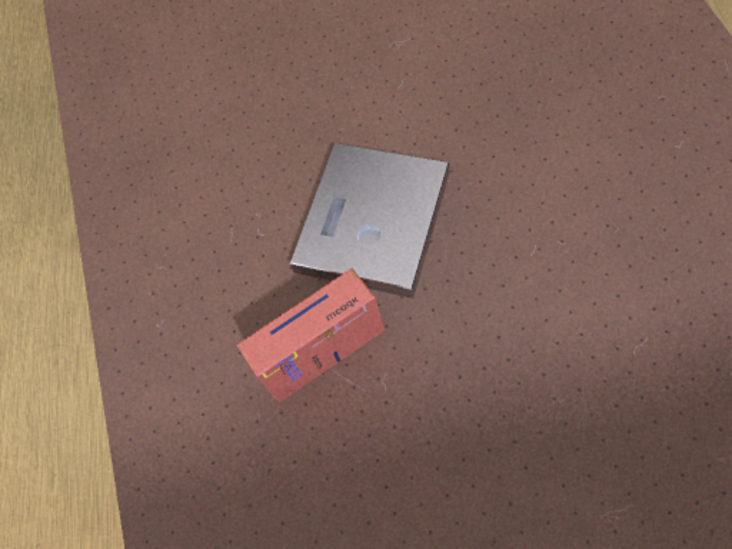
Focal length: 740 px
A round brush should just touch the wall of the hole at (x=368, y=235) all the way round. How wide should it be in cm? 1
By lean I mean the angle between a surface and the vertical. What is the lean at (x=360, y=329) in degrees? 0
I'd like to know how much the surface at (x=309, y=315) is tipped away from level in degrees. 0
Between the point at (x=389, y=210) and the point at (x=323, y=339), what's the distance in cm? 8
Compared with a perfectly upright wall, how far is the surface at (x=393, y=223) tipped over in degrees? 90
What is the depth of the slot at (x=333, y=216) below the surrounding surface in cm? 1
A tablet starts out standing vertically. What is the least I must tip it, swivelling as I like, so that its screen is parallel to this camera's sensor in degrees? 63
